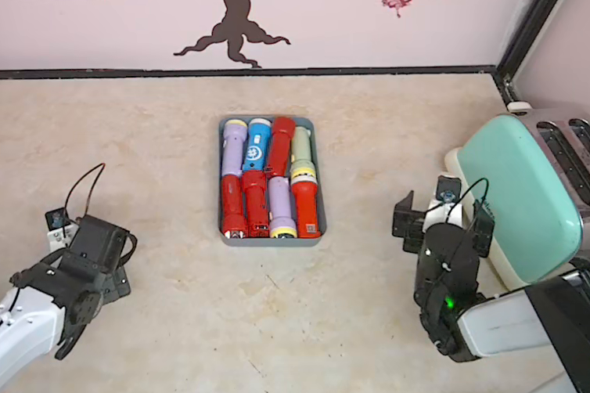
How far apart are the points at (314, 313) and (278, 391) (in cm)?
13.7
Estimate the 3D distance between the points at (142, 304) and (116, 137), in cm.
34.9
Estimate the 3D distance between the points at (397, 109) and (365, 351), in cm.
51.6
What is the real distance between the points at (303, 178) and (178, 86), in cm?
35.9
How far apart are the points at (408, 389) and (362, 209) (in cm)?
31.0
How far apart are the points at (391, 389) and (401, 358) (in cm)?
5.0
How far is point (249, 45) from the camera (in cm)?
123.8
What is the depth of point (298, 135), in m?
1.082
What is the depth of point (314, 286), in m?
0.932
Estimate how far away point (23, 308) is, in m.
0.571
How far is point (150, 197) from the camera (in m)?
1.045
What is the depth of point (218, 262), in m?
0.959
